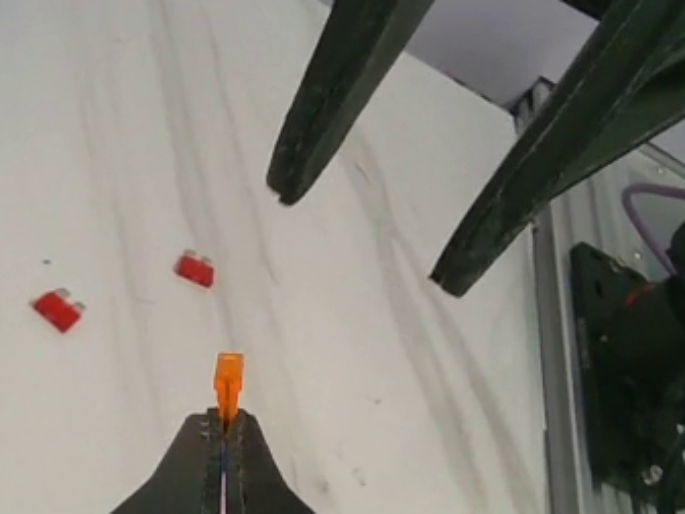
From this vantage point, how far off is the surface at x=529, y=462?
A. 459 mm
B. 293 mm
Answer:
A
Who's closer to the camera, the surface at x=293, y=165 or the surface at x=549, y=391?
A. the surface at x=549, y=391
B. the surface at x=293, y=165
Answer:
B
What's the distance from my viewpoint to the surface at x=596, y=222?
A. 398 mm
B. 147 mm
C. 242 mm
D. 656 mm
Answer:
D
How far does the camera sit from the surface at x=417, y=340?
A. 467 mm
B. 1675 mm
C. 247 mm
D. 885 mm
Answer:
A
